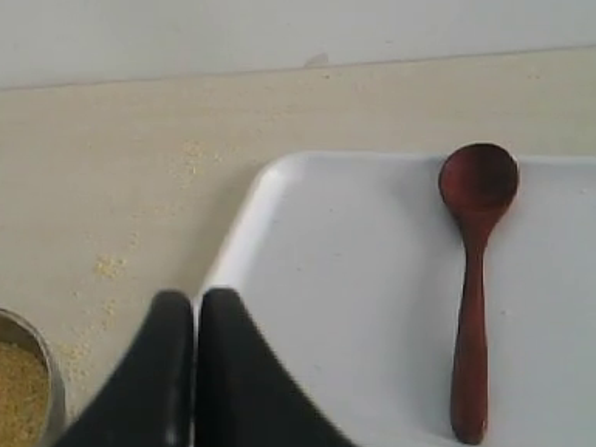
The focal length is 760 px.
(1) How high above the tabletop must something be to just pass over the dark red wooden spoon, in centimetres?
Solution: 1.7 cm.
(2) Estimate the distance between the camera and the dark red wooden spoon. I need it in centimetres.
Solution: 43.5 cm.
